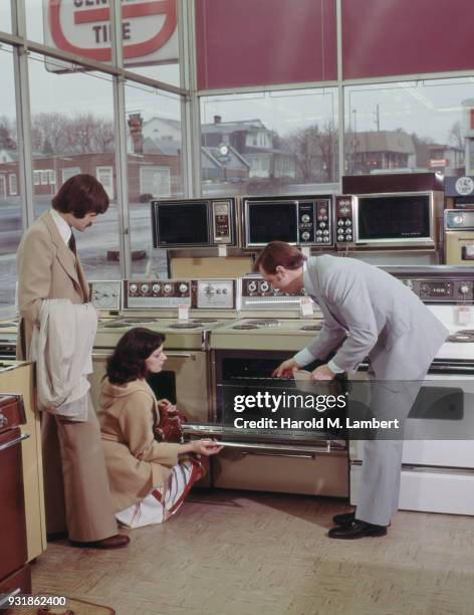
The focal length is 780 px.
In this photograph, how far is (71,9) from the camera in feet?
20.8

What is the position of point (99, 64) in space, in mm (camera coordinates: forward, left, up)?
(6418, 1132, 2003)

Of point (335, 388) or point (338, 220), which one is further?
point (338, 220)

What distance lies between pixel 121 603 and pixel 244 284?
214 centimetres

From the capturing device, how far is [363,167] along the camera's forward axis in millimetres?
7449

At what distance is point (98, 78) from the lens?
6543 mm

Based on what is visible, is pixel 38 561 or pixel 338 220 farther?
pixel 338 220

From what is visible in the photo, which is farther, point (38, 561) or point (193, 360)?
point (193, 360)

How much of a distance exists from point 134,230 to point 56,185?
108 cm

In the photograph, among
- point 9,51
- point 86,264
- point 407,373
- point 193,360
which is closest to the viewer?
point 407,373

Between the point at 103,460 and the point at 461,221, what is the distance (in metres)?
3.19

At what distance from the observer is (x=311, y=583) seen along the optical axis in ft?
10.3

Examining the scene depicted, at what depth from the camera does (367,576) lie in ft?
10.4

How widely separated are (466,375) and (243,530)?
50.8 inches

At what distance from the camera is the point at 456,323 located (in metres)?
4.30

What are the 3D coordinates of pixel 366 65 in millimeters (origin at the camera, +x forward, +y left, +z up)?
(7285, -1210, 2264)

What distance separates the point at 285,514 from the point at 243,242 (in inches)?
94.4

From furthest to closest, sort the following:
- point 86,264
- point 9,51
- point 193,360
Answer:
point 86,264 → point 9,51 → point 193,360

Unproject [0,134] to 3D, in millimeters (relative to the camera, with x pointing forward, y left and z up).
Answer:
(5316, 1618, 1185)

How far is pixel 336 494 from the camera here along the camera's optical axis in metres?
4.01

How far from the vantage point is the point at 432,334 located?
341cm

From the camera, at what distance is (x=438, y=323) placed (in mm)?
3455

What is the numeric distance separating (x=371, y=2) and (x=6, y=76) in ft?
11.7
